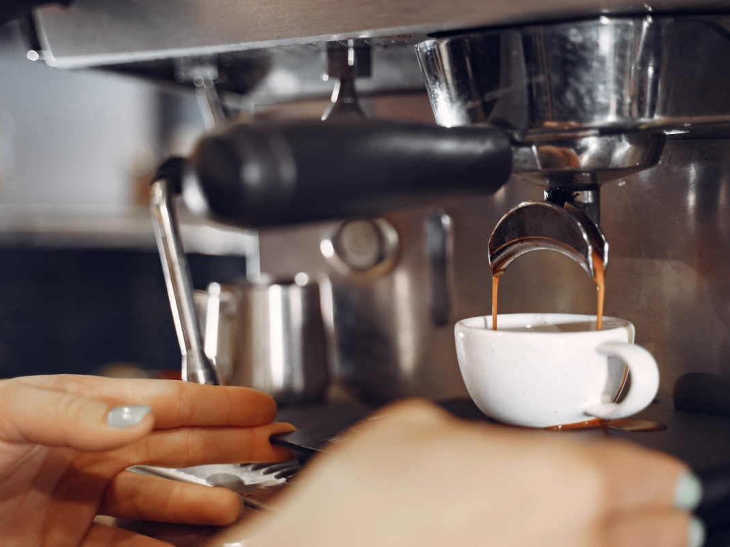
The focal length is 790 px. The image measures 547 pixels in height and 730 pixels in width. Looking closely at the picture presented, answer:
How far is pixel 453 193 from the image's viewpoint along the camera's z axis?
0.33m

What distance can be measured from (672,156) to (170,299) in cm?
35

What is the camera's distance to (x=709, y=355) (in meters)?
0.48

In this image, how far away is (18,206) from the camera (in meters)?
2.75

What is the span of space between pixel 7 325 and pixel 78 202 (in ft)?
3.27

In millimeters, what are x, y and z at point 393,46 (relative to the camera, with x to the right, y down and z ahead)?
(19, -150, 521)

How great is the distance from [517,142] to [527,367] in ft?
0.37

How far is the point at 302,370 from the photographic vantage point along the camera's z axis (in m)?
0.67

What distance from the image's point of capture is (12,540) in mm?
417

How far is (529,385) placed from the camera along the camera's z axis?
1.32 ft

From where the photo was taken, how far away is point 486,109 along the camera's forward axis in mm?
393

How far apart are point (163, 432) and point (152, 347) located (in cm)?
174

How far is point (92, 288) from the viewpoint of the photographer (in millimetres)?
2094

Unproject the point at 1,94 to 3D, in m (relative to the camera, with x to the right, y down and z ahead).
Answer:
(-1.26, -0.62, 2.74)

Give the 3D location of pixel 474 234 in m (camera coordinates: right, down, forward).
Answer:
(0.08, -0.03, 0.60)

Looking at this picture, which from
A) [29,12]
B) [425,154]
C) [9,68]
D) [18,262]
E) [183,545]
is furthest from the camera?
[9,68]

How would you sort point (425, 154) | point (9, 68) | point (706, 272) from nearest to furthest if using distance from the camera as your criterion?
point (425, 154), point (706, 272), point (9, 68)

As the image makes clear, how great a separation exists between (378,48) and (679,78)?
0.74ft

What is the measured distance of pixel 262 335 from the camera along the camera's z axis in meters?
0.66

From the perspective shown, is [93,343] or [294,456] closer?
[294,456]

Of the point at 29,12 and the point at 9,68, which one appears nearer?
the point at 29,12

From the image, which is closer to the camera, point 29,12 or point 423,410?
point 423,410

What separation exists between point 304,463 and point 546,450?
0.16 metres
